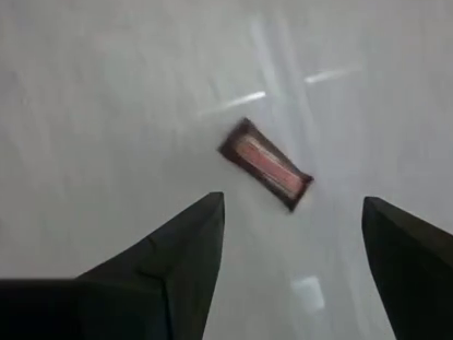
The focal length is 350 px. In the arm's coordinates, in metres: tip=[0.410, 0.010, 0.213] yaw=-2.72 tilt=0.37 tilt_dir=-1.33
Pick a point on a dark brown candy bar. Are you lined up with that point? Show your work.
Dark brown candy bar: at (246, 149)
Going straight down, the gripper lands at: (259, 168)
Gap right in the image ≈ -0.012 m
Gap up in the image ≈ 0.016 m
Image right, in the arm's axes = (cos(yaw), sin(yaw)) = (cos(-2.72), sin(-2.72)) = (-0.912, -0.409)
Image up, in the arm's axes = (-sin(yaw), cos(yaw)) = (0.409, -0.912)
Move = gap right × image right + gap up × image up = -0.012 × (-0.912, -0.409) + 0.016 × (0.409, -0.912) = (0.017, -0.010) m
Target = tip + move = (0.410, 0.010) + (0.017, -0.010) = (0.427, 0.000) m
Length of the move = √(0.017² + (-0.010)²) = 0.01972 m
Lined up (within 0.02 m)? 0.01972 < 0.02, so yes
